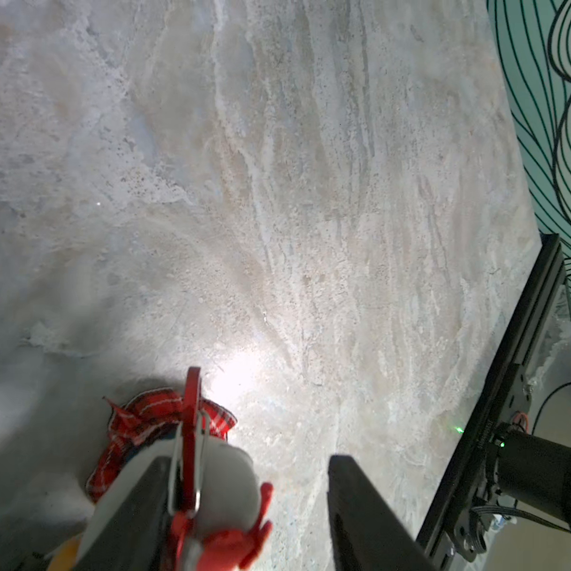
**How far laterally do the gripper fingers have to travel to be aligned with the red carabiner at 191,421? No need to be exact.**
left: 17 mm

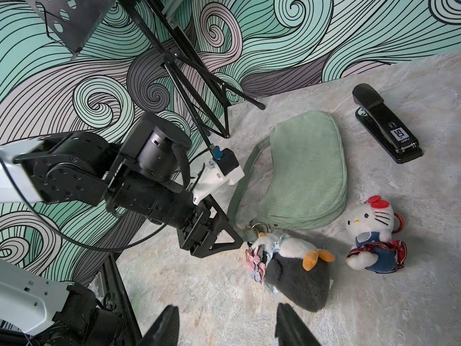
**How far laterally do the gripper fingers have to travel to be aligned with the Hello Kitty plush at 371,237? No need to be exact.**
right: 173 mm

